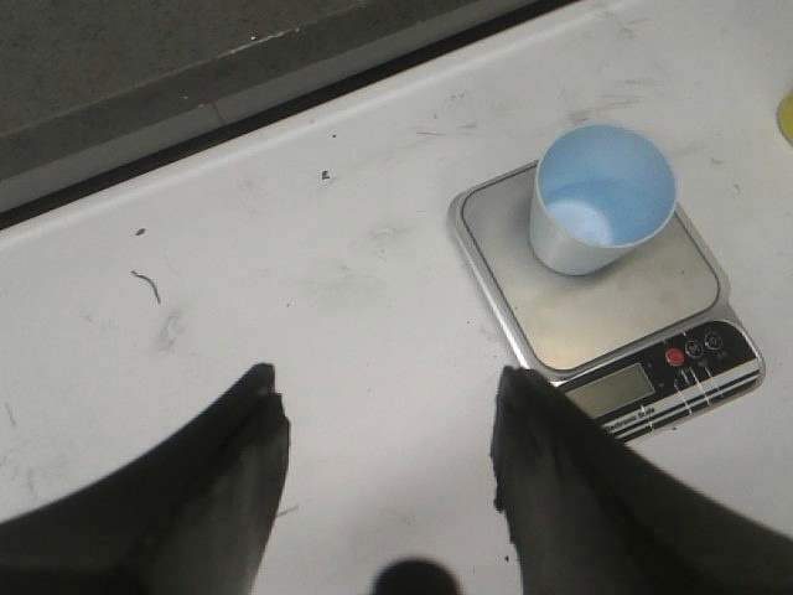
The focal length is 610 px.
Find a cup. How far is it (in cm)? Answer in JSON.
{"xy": [604, 182], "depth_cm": 38.3}
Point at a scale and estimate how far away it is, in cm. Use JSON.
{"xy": [642, 340], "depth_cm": 39.0}
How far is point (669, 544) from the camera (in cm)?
6.5
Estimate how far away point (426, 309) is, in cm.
43.7
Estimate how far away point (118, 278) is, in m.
0.45
